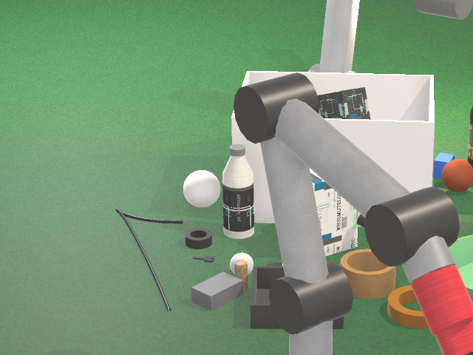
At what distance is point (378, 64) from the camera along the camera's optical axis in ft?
11.49

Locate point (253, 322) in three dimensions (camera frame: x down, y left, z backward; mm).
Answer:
(243, -29, -2297)

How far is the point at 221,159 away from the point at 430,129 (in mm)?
572

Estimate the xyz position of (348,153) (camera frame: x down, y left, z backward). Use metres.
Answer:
(-0.033, -0.155, -1.901)

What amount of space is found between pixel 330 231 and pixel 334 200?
0.06 metres

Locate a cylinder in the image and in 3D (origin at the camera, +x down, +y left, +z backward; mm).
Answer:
[242, 272], at (166, -10, -2400)

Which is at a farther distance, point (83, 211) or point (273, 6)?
point (273, 6)

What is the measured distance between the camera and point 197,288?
2371 millimetres

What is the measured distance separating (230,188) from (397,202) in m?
0.79

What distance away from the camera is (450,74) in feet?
11.25

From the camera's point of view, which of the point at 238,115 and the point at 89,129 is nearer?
the point at 238,115

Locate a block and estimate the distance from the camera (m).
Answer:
(216, 291), 2.362 m

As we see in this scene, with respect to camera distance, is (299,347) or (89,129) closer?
(299,347)

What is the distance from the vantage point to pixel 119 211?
2716mm

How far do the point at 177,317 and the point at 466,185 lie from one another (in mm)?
735

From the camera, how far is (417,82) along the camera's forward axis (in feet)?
9.13

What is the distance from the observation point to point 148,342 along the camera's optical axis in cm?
226.8

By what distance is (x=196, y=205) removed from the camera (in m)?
2.72

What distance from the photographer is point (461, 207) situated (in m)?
2.72
